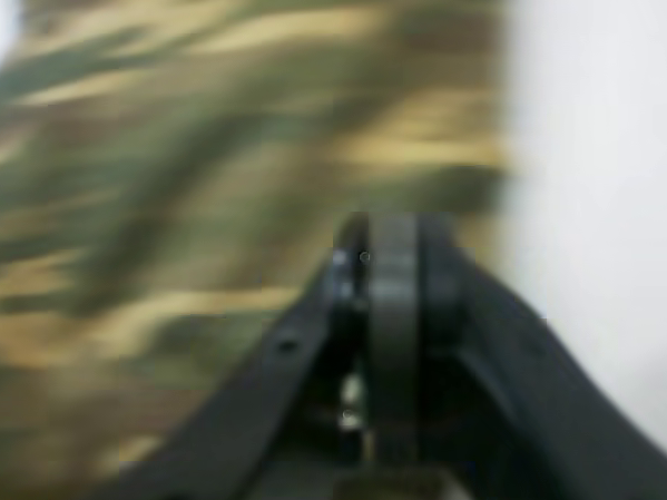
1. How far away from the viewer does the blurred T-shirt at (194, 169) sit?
25.5 cm.
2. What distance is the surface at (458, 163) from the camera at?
20.5 cm.
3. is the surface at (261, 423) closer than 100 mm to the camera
Yes.
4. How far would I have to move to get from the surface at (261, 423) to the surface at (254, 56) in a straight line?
21.1 cm.
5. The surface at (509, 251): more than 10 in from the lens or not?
No.
